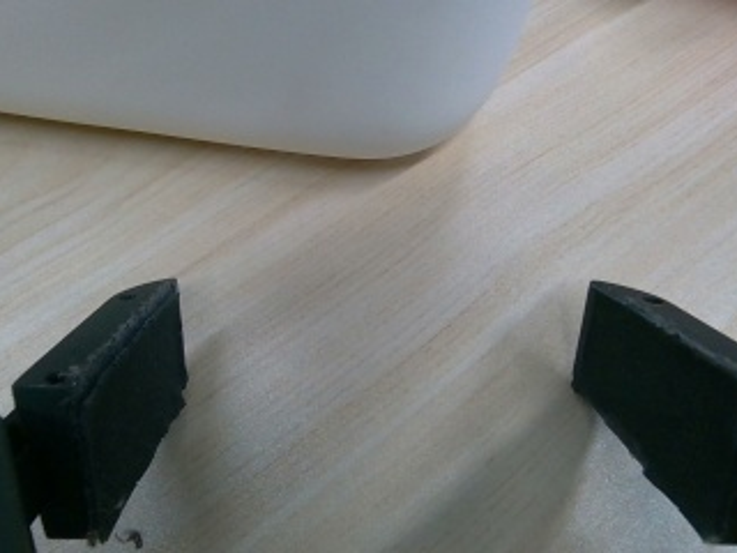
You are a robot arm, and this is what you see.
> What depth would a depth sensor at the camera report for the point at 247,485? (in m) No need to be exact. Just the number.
0.10
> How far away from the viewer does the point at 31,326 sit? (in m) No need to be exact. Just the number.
0.11
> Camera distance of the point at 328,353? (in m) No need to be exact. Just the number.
0.11
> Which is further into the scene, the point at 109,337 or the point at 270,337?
point at 270,337
